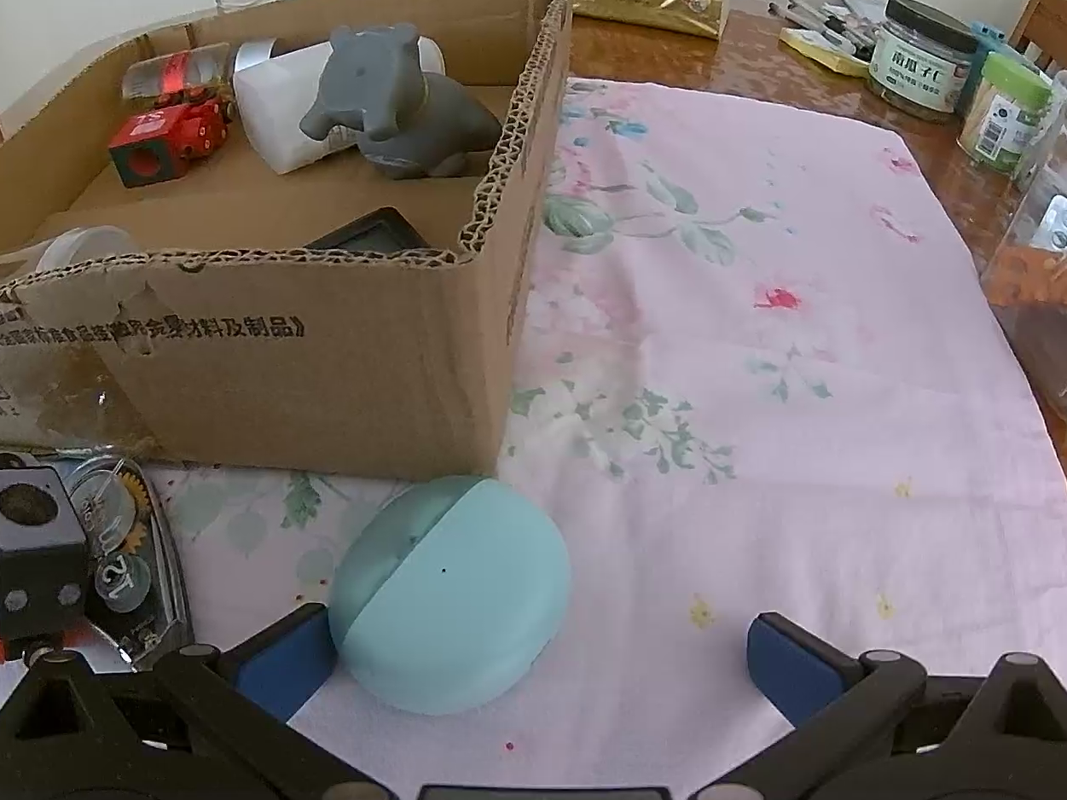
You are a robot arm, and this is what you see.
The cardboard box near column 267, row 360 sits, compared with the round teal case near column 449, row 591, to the left in the photo.
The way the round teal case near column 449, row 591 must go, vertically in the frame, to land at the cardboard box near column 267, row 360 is up.
